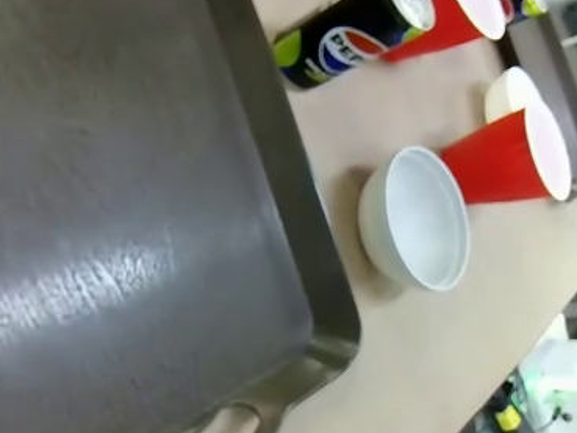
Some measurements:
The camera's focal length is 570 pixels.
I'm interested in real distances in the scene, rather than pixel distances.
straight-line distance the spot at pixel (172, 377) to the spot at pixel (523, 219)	52 cm
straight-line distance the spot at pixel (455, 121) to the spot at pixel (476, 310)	21 cm
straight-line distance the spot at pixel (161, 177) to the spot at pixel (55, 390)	14 cm
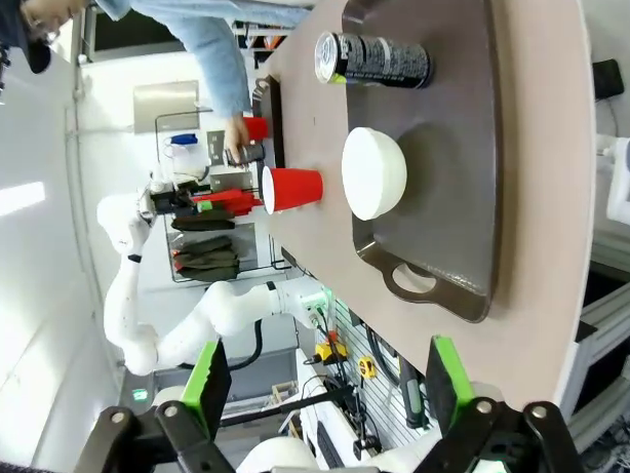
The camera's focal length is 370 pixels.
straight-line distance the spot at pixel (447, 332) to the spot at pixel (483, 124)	24 cm
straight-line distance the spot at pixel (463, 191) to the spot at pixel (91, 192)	462 cm
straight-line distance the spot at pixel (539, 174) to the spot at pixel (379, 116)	27 cm
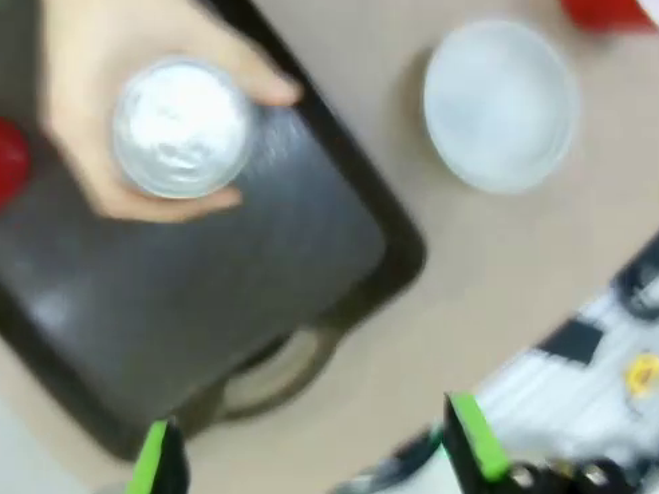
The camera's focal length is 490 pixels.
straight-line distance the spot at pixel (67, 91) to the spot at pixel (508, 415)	64 cm
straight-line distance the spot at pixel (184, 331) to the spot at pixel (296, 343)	8 cm
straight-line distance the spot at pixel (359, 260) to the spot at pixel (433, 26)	18 cm
